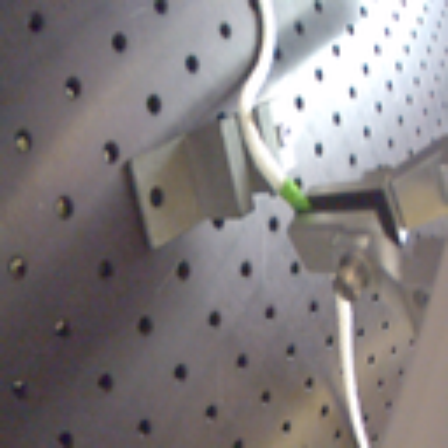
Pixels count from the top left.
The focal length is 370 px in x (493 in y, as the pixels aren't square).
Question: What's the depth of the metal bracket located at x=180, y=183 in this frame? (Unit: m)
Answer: 0.154 m from the camera.

